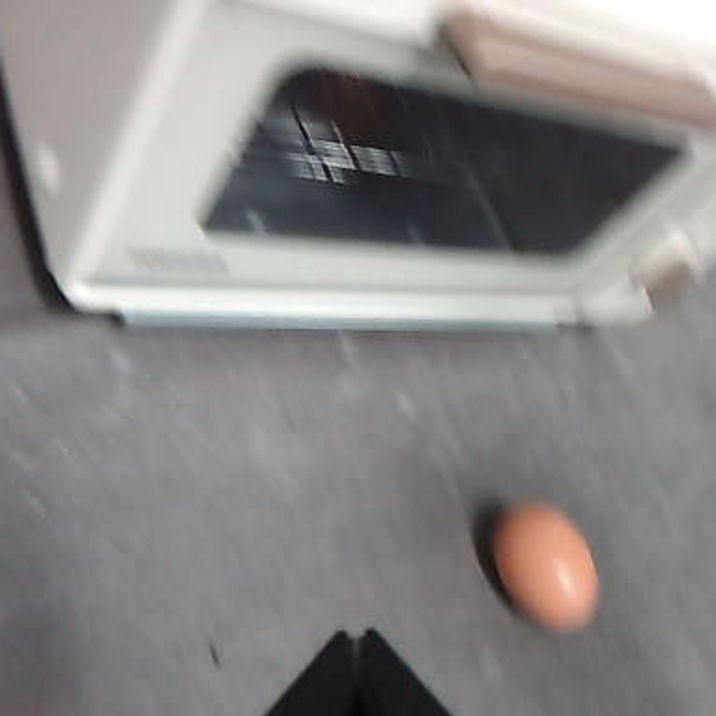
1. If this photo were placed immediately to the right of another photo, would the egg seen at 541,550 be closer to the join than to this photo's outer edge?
No.
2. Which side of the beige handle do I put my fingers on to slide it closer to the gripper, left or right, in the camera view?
Right.
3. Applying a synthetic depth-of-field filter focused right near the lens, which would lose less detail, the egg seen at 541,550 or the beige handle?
The beige handle.
